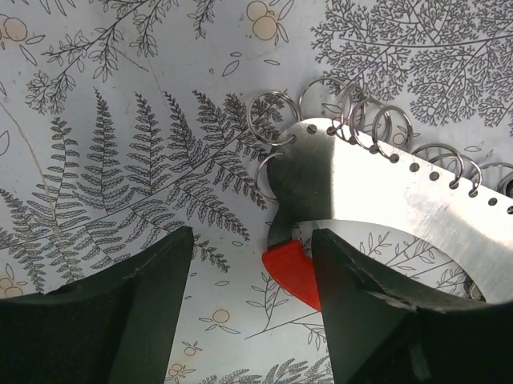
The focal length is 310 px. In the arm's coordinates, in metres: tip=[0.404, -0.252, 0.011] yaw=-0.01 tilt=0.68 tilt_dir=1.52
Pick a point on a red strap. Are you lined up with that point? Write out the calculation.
Red strap: pixel (285, 262)
Spot straight below the gripper: (250, 233)
Gap right in the image ≈ 0.017 m
Gap up in the image ≈ -0.014 m
Image right, in the arm's axes = (cos(yaw), sin(yaw)) = (cos(-0.01), sin(-0.01)) = (1.000, -0.010)
Image up, in the arm's axes = (-sin(yaw), cos(yaw)) = (0.010, 1.000)
Move = gap right * image right + gap up * image up = 0.017 * (1.000, -0.010) + (-0.014) * (0.010, 1.000) = (0.017, -0.014) m
New position = tip + move = (0.404, -0.252) + (0.017, -0.014) = (0.421, -0.266) m
Length of the move = sqrt(0.017^2 + (-0.014)^2) = 0.022 m
Lined up (within 0.02 m)? 0.022 >= 0.02, so no
